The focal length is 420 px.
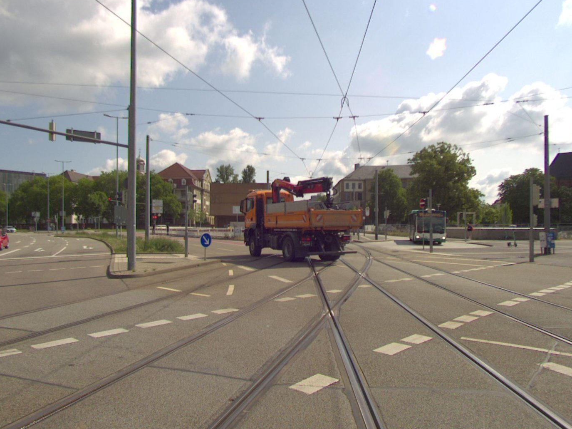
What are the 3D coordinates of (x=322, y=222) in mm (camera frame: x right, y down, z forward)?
(1384, 292, 15822)

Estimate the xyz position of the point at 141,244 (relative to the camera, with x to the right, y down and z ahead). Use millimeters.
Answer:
(-8358, 1714, 23558)

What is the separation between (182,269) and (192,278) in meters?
2.79

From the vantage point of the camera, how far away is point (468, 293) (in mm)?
9699

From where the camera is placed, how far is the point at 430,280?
12314 mm

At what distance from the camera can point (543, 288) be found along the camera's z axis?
1055 cm

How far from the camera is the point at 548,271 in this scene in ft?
49.9

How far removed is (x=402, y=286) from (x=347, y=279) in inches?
72.3

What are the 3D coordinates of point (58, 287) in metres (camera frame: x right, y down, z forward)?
(-5.62, 1.76, 9.94)

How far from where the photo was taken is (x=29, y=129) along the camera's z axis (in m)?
17.7

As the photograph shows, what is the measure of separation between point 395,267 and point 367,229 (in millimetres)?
1837

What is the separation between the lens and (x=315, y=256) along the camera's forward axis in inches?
670

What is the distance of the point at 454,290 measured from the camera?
10.2 m

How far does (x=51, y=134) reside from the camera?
18.2 metres

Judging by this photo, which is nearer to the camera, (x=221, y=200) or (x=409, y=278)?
(x=409, y=278)

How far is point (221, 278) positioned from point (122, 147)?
11158 millimetres

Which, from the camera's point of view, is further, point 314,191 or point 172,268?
point 314,191

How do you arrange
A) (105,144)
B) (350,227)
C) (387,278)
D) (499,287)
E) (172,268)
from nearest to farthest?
(499,287) → (387,278) → (172,268) → (350,227) → (105,144)

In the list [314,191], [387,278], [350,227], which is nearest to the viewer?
[387,278]

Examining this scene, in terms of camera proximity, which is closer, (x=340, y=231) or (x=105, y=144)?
(x=340, y=231)

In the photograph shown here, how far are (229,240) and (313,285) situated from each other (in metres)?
32.6

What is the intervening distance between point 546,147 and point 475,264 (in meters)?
11.3

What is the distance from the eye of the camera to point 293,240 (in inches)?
680
